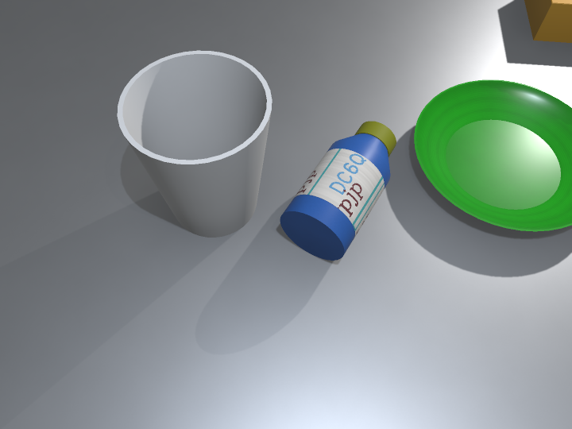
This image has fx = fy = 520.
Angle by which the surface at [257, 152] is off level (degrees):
82°
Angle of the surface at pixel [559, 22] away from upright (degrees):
0°
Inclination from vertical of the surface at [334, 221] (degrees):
61°
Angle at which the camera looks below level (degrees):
58°
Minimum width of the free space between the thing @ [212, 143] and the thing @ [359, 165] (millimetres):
23 millimetres
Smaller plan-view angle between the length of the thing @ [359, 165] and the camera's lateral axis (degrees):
59°
